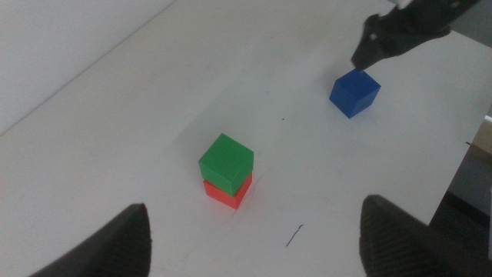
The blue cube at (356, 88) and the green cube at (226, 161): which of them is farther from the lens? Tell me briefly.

The blue cube lies farther out.

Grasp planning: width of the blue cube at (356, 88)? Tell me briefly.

Probably around 69 mm.

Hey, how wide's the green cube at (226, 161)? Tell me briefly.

About 61 mm, judging by the image.

